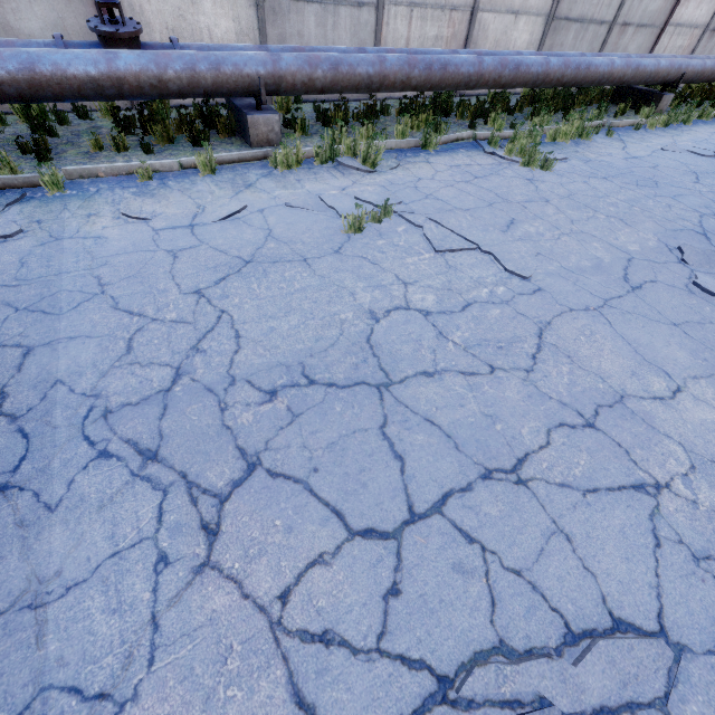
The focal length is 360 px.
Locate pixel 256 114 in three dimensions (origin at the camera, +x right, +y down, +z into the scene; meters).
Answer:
(-1.73, -4.16, 6.12)

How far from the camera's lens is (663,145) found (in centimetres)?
845

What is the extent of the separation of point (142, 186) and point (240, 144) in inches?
89.7

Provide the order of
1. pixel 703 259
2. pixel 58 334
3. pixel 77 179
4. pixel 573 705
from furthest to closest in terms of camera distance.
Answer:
pixel 77 179, pixel 703 259, pixel 58 334, pixel 573 705

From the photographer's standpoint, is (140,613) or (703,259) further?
(703,259)

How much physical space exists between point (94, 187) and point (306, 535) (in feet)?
18.2

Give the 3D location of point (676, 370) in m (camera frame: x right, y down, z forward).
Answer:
(2.80, 0.11, 3.14)

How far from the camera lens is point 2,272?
11.4 ft

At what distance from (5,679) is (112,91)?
261 inches

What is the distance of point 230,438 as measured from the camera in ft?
7.85

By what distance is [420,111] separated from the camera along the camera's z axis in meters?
8.03

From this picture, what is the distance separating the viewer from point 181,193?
16.2 feet

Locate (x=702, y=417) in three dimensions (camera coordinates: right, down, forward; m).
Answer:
(2.69, 0.47, 2.79)

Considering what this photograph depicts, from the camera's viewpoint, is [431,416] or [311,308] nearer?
[431,416]

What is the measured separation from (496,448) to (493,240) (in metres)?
3.02

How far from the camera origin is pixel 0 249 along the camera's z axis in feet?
12.2

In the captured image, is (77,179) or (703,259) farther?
(77,179)

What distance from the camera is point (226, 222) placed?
4.45 metres

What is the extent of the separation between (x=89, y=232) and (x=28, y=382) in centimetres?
228

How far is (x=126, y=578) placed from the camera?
1.81 meters

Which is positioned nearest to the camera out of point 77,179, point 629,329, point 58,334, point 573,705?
point 573,705

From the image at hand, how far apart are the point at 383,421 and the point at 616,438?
170 centimetres

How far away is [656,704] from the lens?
63.5 inches
